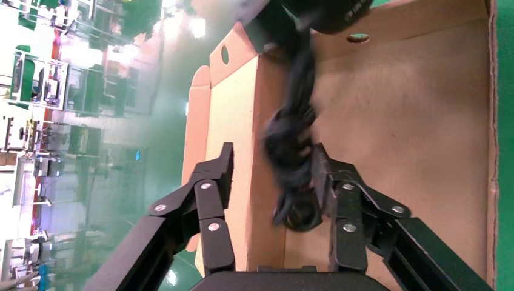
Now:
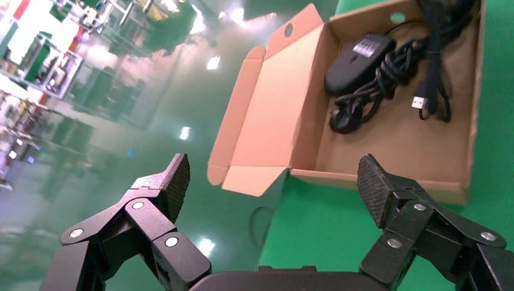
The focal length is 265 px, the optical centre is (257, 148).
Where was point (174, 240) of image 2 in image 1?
on the gripper
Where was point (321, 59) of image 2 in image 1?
[265, 105]
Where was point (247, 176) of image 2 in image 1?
hidden
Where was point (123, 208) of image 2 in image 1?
on the gripper
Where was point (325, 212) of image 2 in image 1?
out of view
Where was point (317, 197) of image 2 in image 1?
hidden
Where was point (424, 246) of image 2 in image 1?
on the gripper
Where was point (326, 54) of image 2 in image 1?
[271, 95]
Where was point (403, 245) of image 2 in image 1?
on the gripper
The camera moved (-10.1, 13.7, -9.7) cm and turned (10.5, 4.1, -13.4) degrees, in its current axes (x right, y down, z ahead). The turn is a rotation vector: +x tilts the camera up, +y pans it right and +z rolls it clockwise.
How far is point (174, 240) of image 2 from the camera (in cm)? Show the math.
Match in image 1: it moves with the camera, so can't triangulate
Depth ≈ 8.6 cm
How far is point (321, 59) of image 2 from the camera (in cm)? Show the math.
Match in image 1: (265, 105)
Lens distortion: small
With the camera's turn undone = (265, 105) rotated by (-10.5, -4.1, 13.4) degrees = (250, 154)
Shift in y = 154 - 59 = 95 px
Pixels from centre = 154 - 148 = 6 px
Depth = (focal length × move down - pixels from centre × move ahead) / shift = (265 × 13.7 - 6 × (-9.7)) / 95 = (3630.5 - (-58.2)) / 95 = 3688.7 / 95 = 38.8 cm
